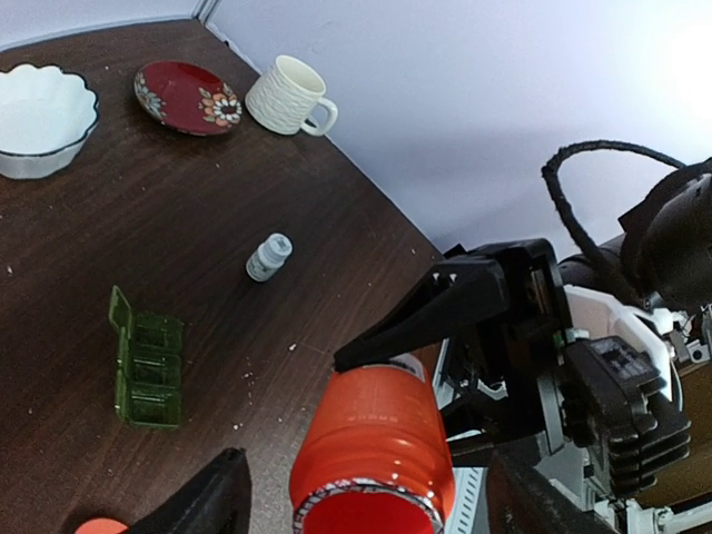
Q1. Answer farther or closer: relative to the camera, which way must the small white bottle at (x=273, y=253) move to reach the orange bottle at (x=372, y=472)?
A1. closer

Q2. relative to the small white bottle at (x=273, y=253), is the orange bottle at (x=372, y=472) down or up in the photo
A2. down

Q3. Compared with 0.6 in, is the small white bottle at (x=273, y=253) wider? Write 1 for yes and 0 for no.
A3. 1

